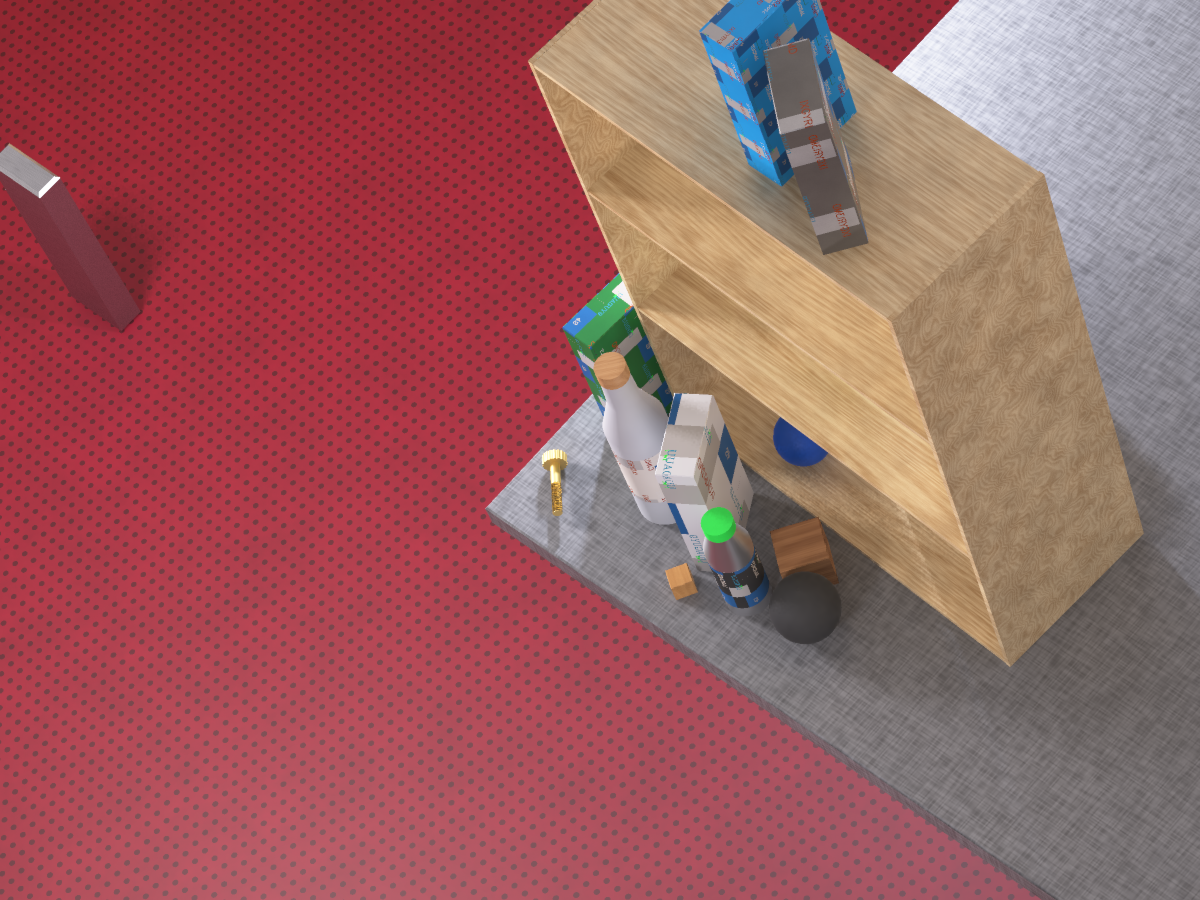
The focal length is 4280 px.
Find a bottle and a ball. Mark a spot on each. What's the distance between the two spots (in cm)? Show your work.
Bottle: pixel (634, 434), depth ≈ 392.7 cm
Ball: pixel (805, 607), depth ≈ 388.9 cm
Gap in the image plane ≈ 22.1 cm
Depth gap = 392.7 - 388.9 = 3.8 cm
Straight-line distance = sqrt(gap in the image plane^2 + depth gap^2) = sqrt(22.1^2 + 3.8^2) = 22.4 cm
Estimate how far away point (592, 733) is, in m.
4.933
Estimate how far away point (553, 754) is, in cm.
493.1
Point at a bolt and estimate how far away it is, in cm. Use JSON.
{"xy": [555, 465], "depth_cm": 409.6}
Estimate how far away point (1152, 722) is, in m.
3.809
